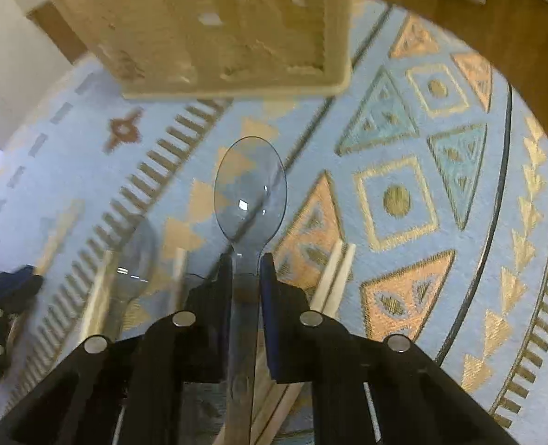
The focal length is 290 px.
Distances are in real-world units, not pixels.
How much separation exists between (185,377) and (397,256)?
0.393 feet

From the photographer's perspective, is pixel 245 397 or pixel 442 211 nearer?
pixel 245 397

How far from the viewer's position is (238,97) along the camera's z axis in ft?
0.61

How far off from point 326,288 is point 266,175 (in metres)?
0.07

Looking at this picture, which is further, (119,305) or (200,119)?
(200,119)

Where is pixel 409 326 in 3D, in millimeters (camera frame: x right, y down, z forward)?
(72, 56, 131)

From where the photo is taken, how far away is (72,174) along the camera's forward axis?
0.617ft

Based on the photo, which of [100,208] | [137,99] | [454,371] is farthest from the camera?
[137,99]

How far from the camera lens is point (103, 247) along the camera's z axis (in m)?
0.17

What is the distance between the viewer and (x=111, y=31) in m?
0.13

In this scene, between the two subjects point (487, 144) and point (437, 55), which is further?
point (437, 55)

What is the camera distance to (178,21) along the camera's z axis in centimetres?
12.5

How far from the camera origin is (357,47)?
19.1 centimetres

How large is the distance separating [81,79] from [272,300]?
307 mm

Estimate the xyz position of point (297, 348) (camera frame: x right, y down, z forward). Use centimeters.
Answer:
(0.7, 3.5, 7.5)

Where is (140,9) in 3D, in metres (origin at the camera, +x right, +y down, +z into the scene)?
(-0.074, -0.120, 0.114)

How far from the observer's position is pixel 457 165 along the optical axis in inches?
6.01

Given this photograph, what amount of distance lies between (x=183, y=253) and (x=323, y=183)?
89 mm

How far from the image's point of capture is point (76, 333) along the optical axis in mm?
148

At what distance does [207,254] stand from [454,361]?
0.506 ft

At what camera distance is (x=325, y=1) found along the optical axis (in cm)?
11.0

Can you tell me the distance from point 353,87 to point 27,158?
314mm

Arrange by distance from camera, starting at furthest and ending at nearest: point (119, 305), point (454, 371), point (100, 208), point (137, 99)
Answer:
point (137, 99)
point (100, 208)
point (119, 305)
point (454, 371)
